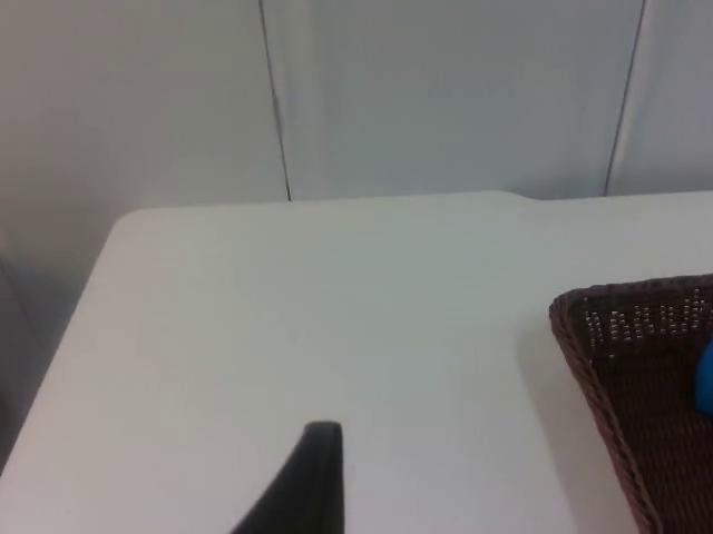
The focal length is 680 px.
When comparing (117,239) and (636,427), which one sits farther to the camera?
(117,239)

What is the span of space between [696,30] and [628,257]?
253 mm

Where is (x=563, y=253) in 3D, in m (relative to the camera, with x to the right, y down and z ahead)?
(0.223, -0.029, 0.756)

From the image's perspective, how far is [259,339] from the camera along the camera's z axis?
26.30 inches

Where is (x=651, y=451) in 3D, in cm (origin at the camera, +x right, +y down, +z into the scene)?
(22.7, 13.5, 53.9)

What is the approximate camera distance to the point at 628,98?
788 mm

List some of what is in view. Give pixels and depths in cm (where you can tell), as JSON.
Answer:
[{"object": "basket", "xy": [578, 345], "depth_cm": 55.3}, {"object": "blue cube", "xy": [704, 379]}]

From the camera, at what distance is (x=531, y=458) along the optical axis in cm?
54.7

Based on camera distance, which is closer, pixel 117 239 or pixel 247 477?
pixel 247 477

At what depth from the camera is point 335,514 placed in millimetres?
135

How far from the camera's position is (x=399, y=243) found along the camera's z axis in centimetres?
78.3

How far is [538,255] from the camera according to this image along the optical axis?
0.754m

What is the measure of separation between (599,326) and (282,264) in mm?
341

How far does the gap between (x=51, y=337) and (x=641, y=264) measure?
0.783 m

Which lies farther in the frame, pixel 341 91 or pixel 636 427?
pixel 341 91

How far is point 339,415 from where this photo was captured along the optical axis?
59.0cm

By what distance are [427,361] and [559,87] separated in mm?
362

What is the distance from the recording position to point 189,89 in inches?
29.75
